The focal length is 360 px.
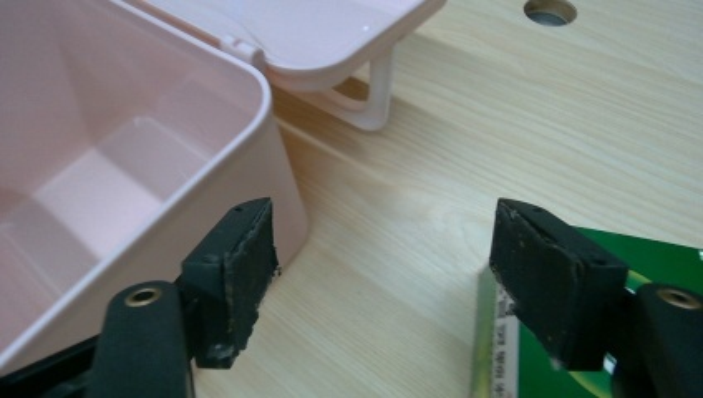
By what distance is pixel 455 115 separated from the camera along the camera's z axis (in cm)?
29.6

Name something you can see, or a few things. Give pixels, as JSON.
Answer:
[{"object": "green packet", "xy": [655, 274]}]

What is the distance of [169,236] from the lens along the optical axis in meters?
0.130

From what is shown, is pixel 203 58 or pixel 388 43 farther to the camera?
pixel 388 43

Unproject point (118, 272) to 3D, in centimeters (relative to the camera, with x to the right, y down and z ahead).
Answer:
(-7.6, 2.4, 11.7)

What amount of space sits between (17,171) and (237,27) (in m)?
0.206

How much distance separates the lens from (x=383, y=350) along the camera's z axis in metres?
0.212

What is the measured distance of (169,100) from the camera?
0.839 feet

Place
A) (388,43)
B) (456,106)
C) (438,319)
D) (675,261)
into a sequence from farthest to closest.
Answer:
(456,106) → (438,319) → (388,43) → (675,261)

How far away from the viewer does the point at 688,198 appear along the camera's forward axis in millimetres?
246

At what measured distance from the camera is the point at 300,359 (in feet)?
0.700

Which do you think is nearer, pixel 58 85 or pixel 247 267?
pixel 247 267

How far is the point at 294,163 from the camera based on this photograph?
28.4 centimetres

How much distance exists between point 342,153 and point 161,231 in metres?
0.177

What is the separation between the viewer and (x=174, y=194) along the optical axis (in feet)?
0.403

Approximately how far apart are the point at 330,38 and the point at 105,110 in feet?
0.688

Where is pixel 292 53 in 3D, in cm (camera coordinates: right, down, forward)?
(-3.3, -8.1, 20.2)

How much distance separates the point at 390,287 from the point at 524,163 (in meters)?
0.139
